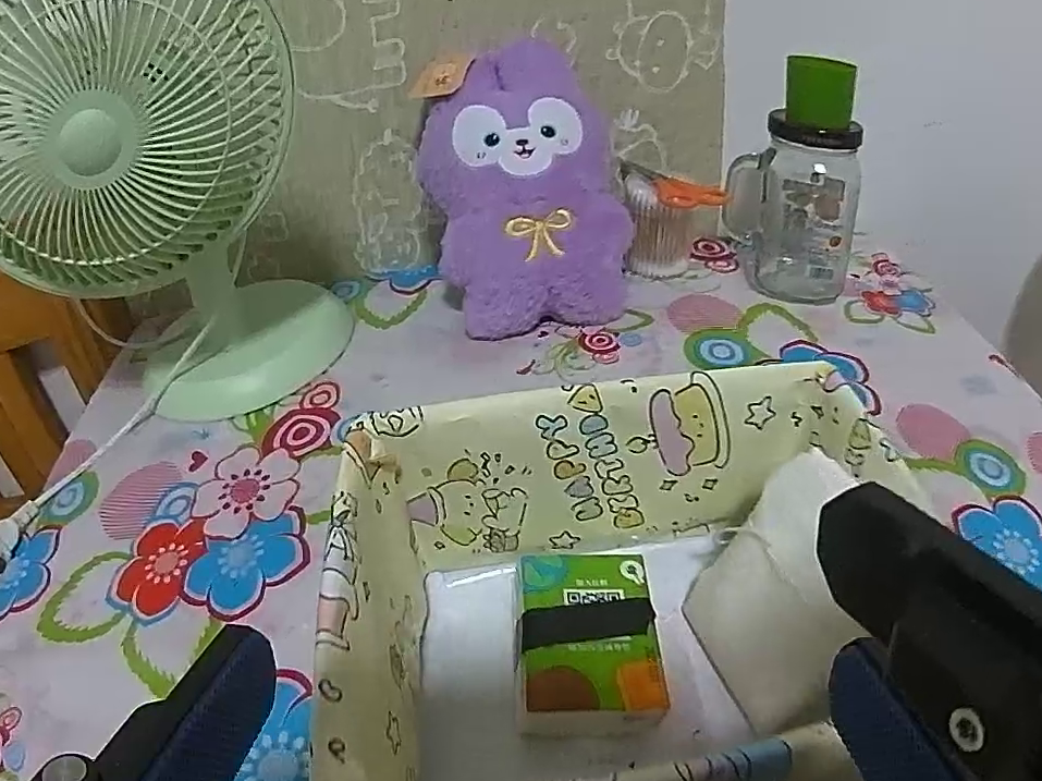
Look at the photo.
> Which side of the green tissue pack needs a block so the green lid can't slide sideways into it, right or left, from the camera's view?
right
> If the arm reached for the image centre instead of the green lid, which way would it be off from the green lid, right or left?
left
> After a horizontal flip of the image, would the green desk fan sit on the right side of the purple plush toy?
yes
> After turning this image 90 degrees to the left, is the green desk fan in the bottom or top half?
bottom
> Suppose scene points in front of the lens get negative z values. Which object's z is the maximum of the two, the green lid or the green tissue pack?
the green tissue pack
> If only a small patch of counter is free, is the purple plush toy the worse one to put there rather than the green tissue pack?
yes
